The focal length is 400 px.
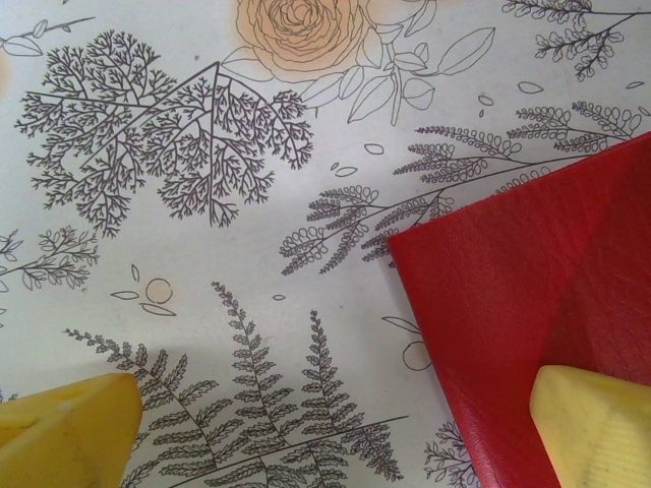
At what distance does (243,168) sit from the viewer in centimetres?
11.2

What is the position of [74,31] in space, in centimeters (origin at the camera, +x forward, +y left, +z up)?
(11.7, 7.6, 6.4)

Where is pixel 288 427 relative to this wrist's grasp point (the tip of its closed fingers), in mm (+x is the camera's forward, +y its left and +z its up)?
(12, 13, -15)

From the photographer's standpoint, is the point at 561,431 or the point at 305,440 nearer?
the point at 561,431

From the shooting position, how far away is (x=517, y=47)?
0.113 meters

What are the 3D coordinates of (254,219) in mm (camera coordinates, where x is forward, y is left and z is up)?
(111, 21, 7)

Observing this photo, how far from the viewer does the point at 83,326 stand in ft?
0.359

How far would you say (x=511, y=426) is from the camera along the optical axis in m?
0.095

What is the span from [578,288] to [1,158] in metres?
0.161

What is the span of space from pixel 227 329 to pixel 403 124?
75 millimetres

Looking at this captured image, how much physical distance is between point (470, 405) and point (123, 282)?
0.098 meters

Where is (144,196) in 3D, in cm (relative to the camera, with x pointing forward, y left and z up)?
(11.2, 5.2, 1.4)

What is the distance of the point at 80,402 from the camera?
76mm

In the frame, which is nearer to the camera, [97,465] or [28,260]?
[97,465]

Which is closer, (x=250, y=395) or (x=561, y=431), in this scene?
(x=561, y=431)

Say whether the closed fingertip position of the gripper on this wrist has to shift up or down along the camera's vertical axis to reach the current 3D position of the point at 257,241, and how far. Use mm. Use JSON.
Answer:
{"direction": "up", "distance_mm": 35}

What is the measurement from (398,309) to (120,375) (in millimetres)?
69

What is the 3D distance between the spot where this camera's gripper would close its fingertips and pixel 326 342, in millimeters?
16

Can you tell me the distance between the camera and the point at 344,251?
10.9 centimetres

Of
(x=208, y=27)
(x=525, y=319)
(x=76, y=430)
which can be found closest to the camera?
(x=76, y=430)

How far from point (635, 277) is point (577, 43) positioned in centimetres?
6.8

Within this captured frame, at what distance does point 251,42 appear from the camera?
11.5 cm

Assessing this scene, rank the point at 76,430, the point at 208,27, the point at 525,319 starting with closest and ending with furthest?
the point at 76,430 → the point at 525,319 → the point at 208,27

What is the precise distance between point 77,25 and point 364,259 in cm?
11.0

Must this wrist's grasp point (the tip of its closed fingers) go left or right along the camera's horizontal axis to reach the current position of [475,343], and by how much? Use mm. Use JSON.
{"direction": "right", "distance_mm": 34}

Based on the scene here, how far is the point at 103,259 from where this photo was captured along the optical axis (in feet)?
0.364

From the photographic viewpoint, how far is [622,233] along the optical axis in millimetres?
95
